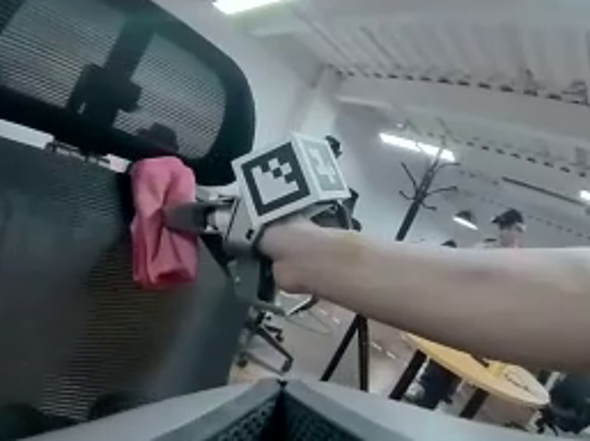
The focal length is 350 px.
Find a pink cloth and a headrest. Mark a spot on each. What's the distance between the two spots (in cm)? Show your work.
Pink cloth: at (166, 258), depth ≈ 35.7 cm
Headrest: at (58, 49), depth ≈ 25.8 cm
Difference across the image ≈ 20.4 cm
Depth difference = 35.7 − 25.8 = 9.9 cm
Total distance = √(difference across the image² + depth difference²) = √(20.4² + 9.9²) = 22.7 cm
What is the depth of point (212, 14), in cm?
351.8
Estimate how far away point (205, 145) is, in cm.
39.7
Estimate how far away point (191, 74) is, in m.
0.35
